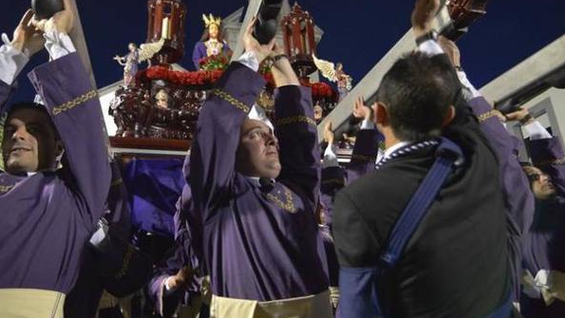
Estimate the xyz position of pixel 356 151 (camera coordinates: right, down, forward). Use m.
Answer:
(0.55, -0.06, 3.22)

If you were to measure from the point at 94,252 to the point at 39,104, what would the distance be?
0.86 meters

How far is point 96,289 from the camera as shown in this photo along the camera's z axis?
2.24m

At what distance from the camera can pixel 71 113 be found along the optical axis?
1.82 m

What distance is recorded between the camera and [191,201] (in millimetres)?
2332

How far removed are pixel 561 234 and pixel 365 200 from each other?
2.19 meters

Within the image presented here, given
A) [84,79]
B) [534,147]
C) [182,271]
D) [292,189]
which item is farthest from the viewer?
[534,147]

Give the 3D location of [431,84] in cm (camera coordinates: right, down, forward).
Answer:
(52, -27, 151)

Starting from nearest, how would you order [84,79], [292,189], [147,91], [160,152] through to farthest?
[84,79]
[292,189]
[160,152]
[147,91]

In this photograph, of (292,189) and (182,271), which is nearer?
(292,189)

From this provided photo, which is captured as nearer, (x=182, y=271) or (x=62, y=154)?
(x=62, y=154)

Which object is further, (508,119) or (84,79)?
(508,119)

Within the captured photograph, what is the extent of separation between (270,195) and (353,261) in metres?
0.87

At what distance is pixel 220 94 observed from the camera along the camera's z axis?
2111 mm

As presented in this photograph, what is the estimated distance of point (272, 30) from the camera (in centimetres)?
224

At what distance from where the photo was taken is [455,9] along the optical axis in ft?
7.65

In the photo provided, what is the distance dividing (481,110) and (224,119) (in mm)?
1422

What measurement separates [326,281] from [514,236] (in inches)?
33.5

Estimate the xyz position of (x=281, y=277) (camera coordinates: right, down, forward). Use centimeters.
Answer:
(-1, 55, 193)

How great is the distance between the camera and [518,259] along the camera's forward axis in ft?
5.89

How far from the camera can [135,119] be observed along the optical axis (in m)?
5.14

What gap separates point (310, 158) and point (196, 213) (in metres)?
0.74

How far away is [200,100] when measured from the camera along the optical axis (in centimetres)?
549
